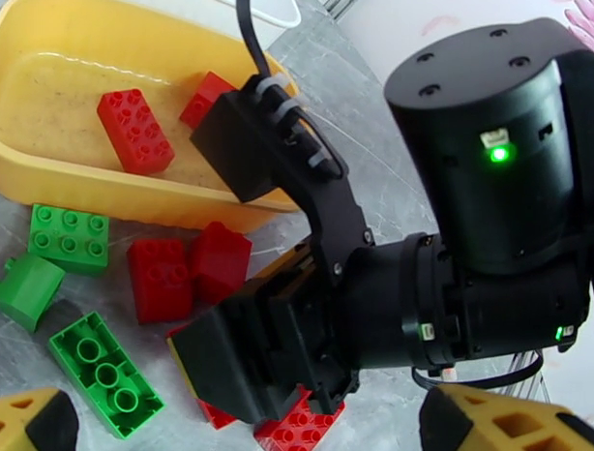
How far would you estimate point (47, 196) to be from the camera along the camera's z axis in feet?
0.635

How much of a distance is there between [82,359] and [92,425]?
0.042 meters

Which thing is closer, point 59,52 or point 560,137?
point 560,137

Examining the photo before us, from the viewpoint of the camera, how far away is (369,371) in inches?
12.94

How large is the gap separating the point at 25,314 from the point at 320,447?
0.717 feet

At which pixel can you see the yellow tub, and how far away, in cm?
(70,192), 19.2 cm

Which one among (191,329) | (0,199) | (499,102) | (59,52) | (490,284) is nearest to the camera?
(499,102)

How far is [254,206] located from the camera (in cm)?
24.6

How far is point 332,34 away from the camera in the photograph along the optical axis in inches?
24.24

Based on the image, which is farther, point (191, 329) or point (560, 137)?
point (191, 329)

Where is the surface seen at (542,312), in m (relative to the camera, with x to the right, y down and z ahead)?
(0.094, 0.033, 0.128)

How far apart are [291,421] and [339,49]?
54.6 cm

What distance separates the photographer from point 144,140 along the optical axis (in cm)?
25.9

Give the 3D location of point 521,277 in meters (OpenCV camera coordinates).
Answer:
(0.085, 0.019, 0.132)

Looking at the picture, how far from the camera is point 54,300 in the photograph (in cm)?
19.7

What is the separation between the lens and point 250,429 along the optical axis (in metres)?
0.239

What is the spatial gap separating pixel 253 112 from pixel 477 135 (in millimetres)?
101

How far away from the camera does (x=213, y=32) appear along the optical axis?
0.966ft
